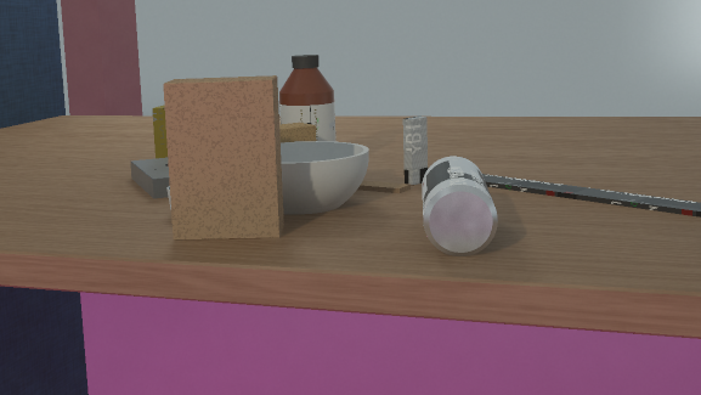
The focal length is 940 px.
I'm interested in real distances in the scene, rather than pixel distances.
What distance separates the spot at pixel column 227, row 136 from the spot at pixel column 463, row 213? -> 7.8 in
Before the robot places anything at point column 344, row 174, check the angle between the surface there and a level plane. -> 78 deg
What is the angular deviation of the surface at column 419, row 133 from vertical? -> 0 deg
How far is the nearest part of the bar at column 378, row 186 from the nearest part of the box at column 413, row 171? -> 0.7 in
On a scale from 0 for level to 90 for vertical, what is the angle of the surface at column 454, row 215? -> 90 deg
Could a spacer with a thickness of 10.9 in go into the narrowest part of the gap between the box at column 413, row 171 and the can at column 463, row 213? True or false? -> false
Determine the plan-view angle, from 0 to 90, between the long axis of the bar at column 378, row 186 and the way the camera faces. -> 59 deg
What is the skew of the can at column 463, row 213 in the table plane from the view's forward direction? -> 4 deg
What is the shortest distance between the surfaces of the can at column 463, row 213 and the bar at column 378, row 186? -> 4.2 in
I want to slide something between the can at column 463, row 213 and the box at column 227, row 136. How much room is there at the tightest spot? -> 4.5 in
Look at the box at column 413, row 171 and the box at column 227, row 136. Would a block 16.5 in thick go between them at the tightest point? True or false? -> false
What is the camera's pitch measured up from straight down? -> 78 deg
